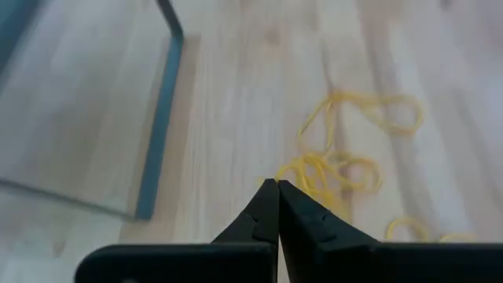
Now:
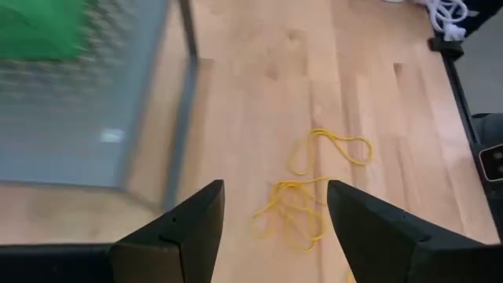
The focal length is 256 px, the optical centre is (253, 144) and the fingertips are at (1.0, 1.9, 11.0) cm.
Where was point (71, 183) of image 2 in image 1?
out of view
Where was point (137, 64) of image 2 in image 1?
out of view
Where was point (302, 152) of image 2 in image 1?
[317, 125]
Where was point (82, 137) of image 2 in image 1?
out of view
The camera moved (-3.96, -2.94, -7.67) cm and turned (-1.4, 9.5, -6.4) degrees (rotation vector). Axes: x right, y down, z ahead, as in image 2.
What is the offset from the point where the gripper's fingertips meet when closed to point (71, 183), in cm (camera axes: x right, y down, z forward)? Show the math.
In image 1: out of view, so can't triangulate
Depth ≈ 13.1 cm
Right of the camera ≈ -9.5 cm
Down from the camera ≈ 2.0 cm
From the fingertips = (right, down, depth) − fingertips = (-9.5, 2.0, 13.1) − (1.0, 1.9, 11.0) = (-10.5, 0.1, 2.1) cm
Between the fingers? no
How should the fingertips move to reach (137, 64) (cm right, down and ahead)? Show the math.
In image 1: out of view, so can't triangulate
Depth ≈ 16.0 cm
Right of the camera = (x − centre x) × depth / focal length = (137 − 253) × 16.0 / 256 = -7.2 cm
Down from the camera = (y − centre y) × depth / focal length = (64 − 144) × 16.0 / 256 = -5.0 cm
From the fingertips = (right, down, depth) − fingertips = (-7.2, -5.0, 16.0) − (1.0, 1.9, 11.0) = (-8.2, -6.9, 5.0) cm
Between the fingers? no
